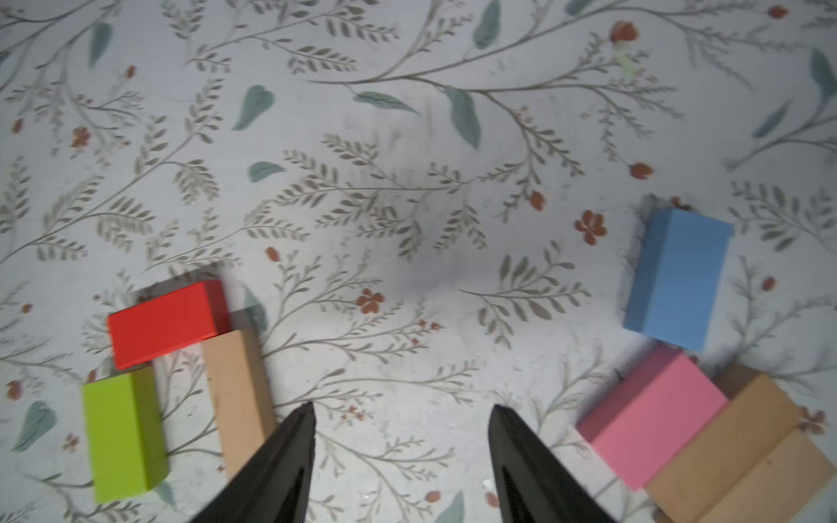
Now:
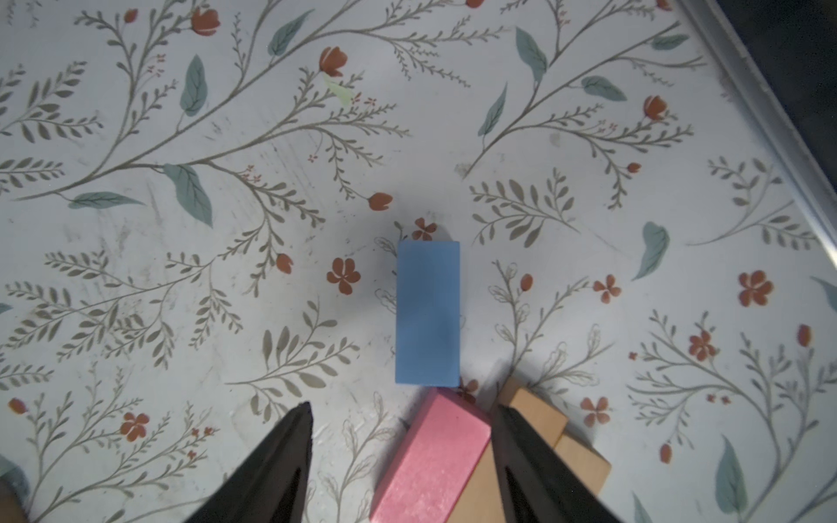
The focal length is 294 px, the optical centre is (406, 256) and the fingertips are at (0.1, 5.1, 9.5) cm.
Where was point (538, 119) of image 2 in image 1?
[816, 137]
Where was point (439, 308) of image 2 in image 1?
[699, 277]
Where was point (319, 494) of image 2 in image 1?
[524, 411]
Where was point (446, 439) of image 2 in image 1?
[682, 395]
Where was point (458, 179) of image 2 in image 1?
[722, 172]
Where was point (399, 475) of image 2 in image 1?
[626, 414]
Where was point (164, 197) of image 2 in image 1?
[439, 113]
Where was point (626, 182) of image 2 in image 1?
out of view
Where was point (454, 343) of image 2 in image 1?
[707, 312]
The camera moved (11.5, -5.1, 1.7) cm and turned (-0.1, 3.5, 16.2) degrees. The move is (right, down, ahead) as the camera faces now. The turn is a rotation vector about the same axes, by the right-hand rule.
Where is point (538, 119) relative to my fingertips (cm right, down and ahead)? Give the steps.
Same point in image 1: (816, 137)
Lens distortion: small
Corrected for the turn = (816, 137) rotated by (0.1, -3.5, -16.2) degrees = (723, 46)
Disparity in x = 723 - 538 = 185 px
Pixels from centre = 723 - 406 = 317 px
Depth = (focal length * move right - pixels from centre * move ahead) / disparity = (294 * 11.5 - 317 * 1.7) / 185 = (3381 - 538.9) / 185 = 2842.1 / 185 = 15.4 cm
Right of the camera: about 7.0 cm
Down from the camera: about -6.7 cm
From the fingertips = (right, down, depth) - fingertips = (7.0, -6.7, 15.4) - (0.1, 5.1, 9.5) = (6.9, -11.8, 5.9) cm
Would closing now pinch that exact spot? no
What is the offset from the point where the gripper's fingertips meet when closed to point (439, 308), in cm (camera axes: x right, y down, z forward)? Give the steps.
Same point in image 1: (699, 277)
Lens distortion: small
Corrected for the turn = (699, 277) rotated by (0.1, -3.5, -16.2) degrees = (660, 200)
Disparity in x = 660 - 439 = 221 px
Pixels from centre = 660 - 406 = 254 px
Depth = (focal length * move right - pixels from centre * move ahead) / disparity = (294 * 11.5 - 254 * 1.7) / 221 = (3381 - 431.8) / 221 = 2949.2 / 221 = 13.3 cm
Right of the camera: about 1.5 cm
Down from the camera: about 2.2 cm
From the fingertips = (right, down, depth) - fingertips = (1.5, 2.2, 13.3) - (0.1, 5.1, 9.5) = (1.4, -2.9, 3.8) cm
Would closing now pinch that exact spot? no
